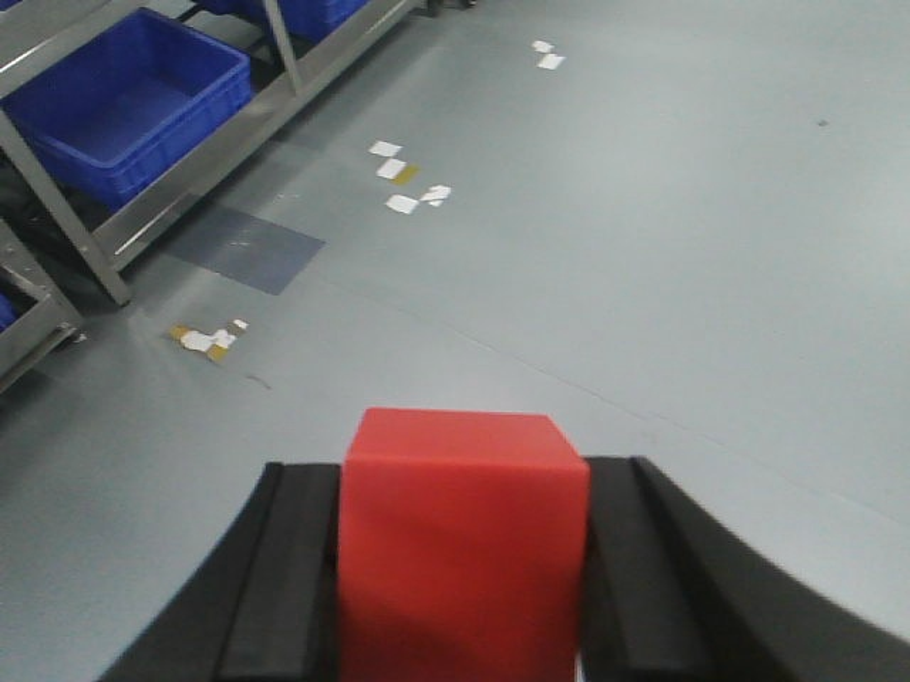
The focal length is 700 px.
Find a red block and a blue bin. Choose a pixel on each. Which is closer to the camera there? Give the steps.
Red block: at (465, 503), depth ≈ 9.5 cm
Blue bin: at (121, 110), depth ≈ 163.7 cm
Comparison: 9.5 < 163.7
Closer to the camera: red block
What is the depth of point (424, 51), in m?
2.071
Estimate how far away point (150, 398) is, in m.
1.339
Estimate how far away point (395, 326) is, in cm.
154.6
